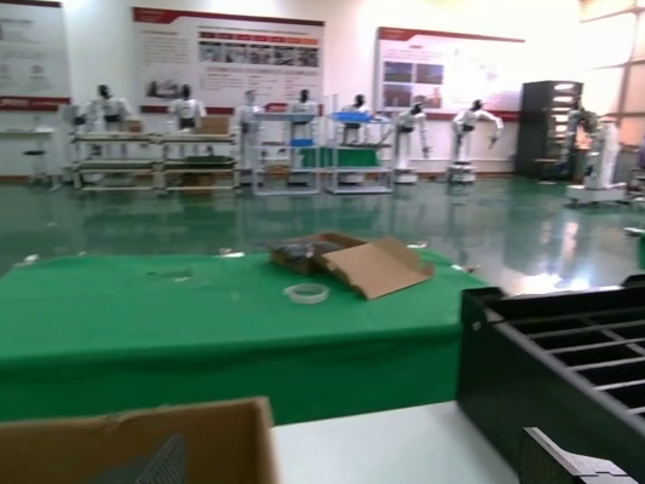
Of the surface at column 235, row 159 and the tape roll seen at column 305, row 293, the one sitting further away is the surface at column 235, row 159.
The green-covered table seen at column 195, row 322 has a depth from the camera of 91.6cm.
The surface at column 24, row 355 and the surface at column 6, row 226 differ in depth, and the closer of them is the surface at column 24, row 355.
